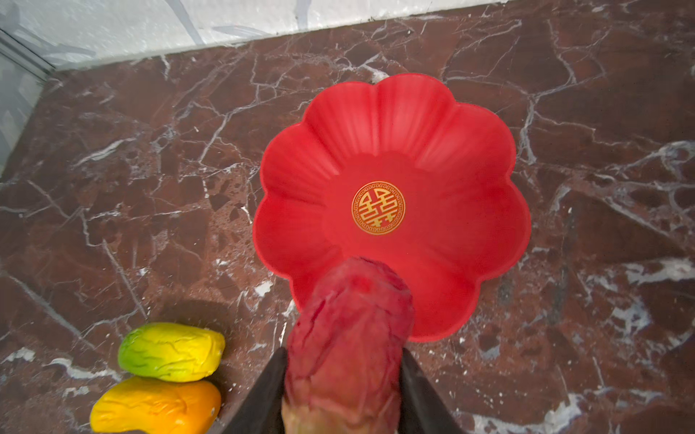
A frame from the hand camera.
- depth reading for point column 277, row 152 (cm): 27.1
- point column 139, row 209 depth from viewpoint (cm): 35.0
- point column 447, row 137 vs point column 273, row 36 farther: point column 273, row 36
